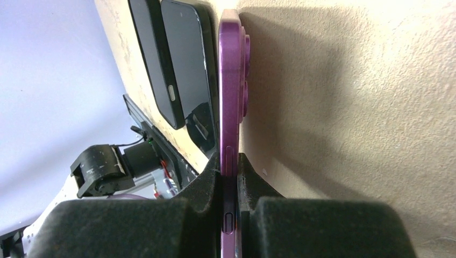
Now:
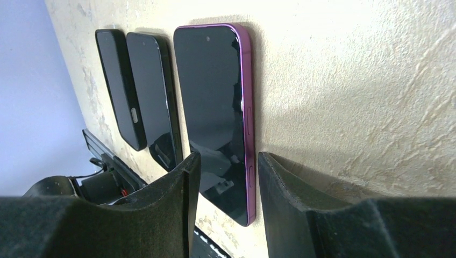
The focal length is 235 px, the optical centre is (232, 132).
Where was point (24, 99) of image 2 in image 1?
[68, 64]
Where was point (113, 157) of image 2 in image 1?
[152, 126]
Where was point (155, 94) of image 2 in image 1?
[194, 75]
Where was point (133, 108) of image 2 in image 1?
[170, 85]
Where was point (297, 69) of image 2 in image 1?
[415, 71]
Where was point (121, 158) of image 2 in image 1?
[160, 129]
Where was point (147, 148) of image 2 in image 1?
[184, 127]
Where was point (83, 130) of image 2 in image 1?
[124, 95]
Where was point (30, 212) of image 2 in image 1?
on the gripper
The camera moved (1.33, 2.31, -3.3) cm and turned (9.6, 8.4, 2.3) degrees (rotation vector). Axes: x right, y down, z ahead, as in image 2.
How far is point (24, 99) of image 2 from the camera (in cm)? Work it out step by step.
Same point in image 1: (68, 64)
Lens distortion: small
With the camera's turn undone = (68, 64) rotated by (-9.6, -8.4, -2.3) degrees = (15, 107)
Shift in x = 15 - 24 = -9 px, too small to triangulate
Depth ≈ 55.3 cm
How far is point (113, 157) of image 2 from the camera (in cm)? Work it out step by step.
Same point in image 1: (152, 126)
Lens distortion: small
With the camera's turn undone = (152, 126) rotated by (-9.6, -8.4, -2.3) degrees = (111, 171)
Shift in y = 171 - 157 = 14 px
Pixels from centre = 171 - 132 = 39 px
Depth = (focal length × move down - pixels from centre × move ahead) / shift = (235 × 2.31 - 39 × (-3.3)) / 14 = (542.85 - (-128.7)) / 14 = 671.55 / 14 = 48.0 cm
